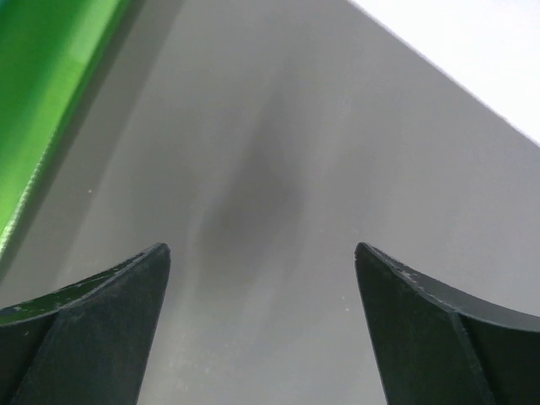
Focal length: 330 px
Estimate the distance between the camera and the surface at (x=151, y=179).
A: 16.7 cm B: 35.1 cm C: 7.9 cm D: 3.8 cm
A
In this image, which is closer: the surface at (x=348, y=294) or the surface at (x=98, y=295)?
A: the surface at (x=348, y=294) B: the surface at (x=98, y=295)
B
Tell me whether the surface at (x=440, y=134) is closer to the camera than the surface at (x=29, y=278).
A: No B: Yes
A
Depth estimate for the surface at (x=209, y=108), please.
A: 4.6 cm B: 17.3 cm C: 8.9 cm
B
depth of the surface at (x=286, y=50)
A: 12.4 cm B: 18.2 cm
B
